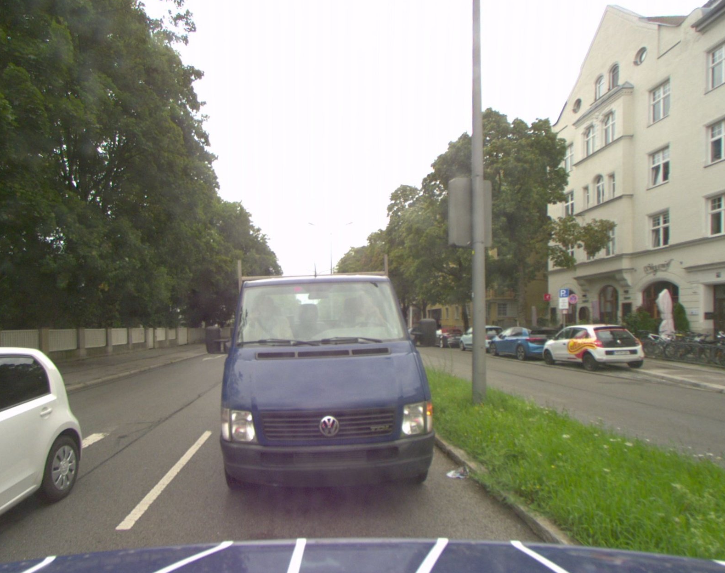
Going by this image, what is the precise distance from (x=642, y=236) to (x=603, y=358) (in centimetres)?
1560

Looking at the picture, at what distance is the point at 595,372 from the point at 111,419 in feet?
48.1

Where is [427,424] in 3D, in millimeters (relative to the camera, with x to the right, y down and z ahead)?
(505, 1150, 3474)

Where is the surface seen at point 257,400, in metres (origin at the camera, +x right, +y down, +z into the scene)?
(-0.87, 0.93, 3.22)

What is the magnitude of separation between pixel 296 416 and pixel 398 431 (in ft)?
2.62

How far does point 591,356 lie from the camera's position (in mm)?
15531

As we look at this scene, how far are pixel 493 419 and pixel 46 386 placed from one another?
5.30 metres

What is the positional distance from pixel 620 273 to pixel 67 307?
3033cm

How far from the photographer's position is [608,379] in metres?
14.2

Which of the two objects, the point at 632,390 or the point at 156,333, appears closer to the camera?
the point at 632,390

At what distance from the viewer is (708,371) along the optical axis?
14.8 meters

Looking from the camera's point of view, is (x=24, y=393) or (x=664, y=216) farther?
(x=664, y=216)

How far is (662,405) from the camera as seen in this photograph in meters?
9.50

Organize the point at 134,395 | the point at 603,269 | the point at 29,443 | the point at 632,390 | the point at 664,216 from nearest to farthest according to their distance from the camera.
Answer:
the point at 29,443
the point at 134,395
the point at 632,390
the point at 664,216
the point at 603,269

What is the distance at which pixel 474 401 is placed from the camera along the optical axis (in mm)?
6122

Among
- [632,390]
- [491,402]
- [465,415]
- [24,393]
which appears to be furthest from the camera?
[632,390]

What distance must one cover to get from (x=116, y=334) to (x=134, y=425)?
17781 mm

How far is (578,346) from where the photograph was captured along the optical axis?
1589 cm

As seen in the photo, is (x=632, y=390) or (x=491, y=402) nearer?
(x=491, y=402)

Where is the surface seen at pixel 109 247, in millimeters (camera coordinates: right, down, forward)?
(-8824, -1364, 13489)

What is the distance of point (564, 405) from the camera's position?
29.5ft

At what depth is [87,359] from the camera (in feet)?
59.2

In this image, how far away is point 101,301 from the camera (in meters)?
20.2
